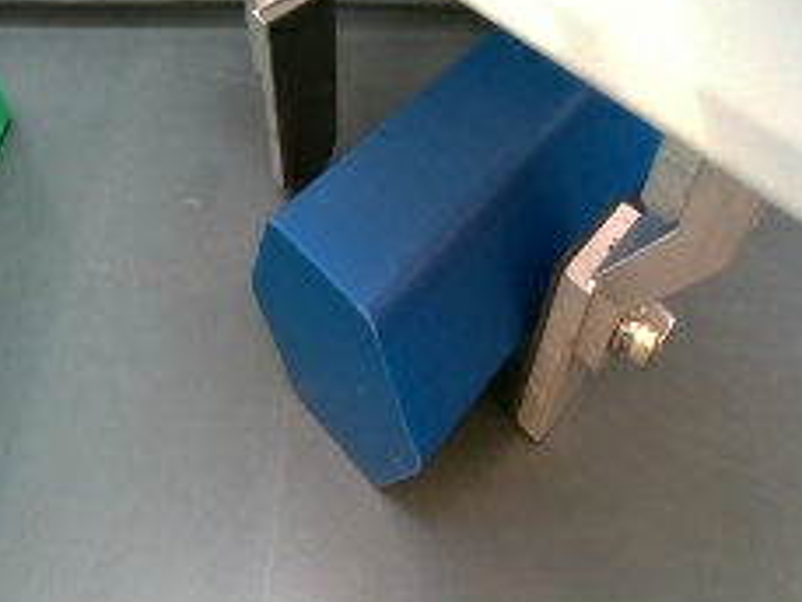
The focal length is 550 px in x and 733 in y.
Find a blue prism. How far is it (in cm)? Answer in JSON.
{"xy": [393, 288], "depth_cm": 9.2}
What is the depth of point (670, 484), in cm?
12.3
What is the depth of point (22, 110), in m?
0.196
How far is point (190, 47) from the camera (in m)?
0.212
